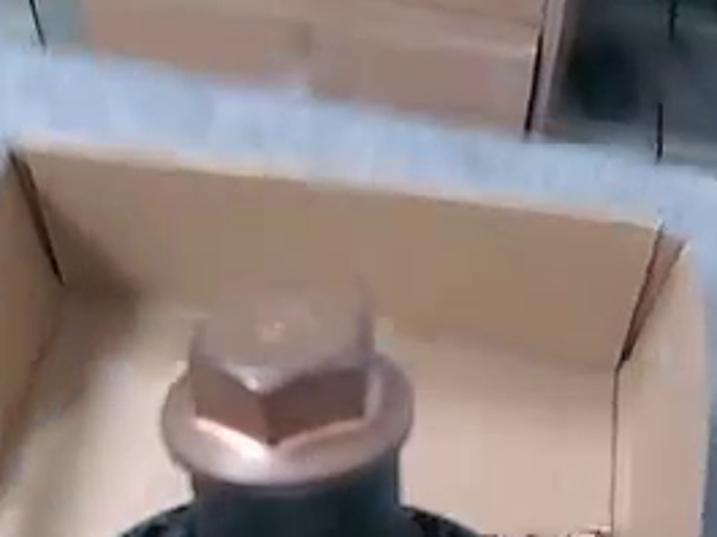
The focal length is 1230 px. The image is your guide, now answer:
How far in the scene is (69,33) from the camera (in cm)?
135.3

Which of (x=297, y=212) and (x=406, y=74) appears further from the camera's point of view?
(x=406, y=74)

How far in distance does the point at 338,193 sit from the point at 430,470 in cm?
8.6

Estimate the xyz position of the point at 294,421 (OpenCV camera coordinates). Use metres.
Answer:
(-0.006, 0.014, 0.108)

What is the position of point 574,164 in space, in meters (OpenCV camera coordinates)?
(0.076, -0.037, 0.436)

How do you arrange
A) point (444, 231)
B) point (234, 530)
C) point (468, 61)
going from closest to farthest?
1. point (234, 530)
2. point (444, 231)
3. point (468, 61)

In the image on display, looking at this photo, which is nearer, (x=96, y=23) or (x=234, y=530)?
(x=234, y=530)

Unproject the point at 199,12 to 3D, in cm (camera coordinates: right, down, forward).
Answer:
(-14.4, -23.2, 113.8)

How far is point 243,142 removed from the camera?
0.447 m

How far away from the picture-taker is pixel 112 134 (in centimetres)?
45.1

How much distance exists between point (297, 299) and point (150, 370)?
0.278 m

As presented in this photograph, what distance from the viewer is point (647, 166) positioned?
1.425 ft

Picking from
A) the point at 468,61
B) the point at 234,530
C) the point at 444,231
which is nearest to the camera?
the point at 234,530

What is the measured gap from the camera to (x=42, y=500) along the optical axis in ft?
1.165

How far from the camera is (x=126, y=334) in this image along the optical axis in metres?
0.392

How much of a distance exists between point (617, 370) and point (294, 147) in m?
0.143

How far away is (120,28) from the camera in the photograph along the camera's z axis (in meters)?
1.182

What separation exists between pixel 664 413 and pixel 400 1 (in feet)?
2.566

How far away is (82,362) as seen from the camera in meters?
0.386

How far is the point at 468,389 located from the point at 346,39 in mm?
773

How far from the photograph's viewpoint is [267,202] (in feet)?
1.165

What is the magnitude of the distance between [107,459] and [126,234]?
0.069 meters
